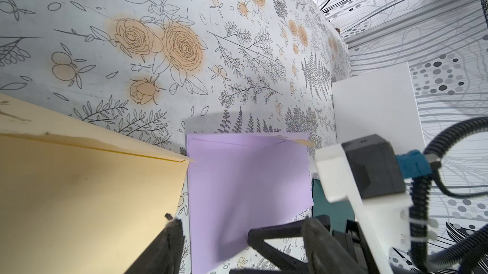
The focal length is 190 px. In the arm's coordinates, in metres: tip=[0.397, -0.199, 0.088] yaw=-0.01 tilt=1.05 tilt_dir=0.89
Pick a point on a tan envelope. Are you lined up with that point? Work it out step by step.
Tan envelope: pixel (65, 198)
Going straight down, the gripper lands at: (166, 210)
Offset right in the image ≈ -0.059 m
Offset up in the image ≈ 0.011 m
Image right, in the arm's axes = (cos(yaw), sin(yaw)) = (cos(-0.01), sin(-0.01)) = (1.000, -0.010)
Image up, in the arm's axes = (-sin(yaw), cos(yaw)) = (0.010, 1.000)
Move = offset right × image right + offset up × image up = -0.059 × (1.000, -0.010) + 0.011 × (0.010, 1.000) = (-0.059, 0.012) m
Goal = tip + move = (0.397, -0.199) + (-0.059, 0.012) = (0.338, -0.187) m
Length of the move = √((-0.059)² + 0.012²) = 0.060 m
Lined up (within 0.02 m)? 0.060 ≥ 0.02, so no
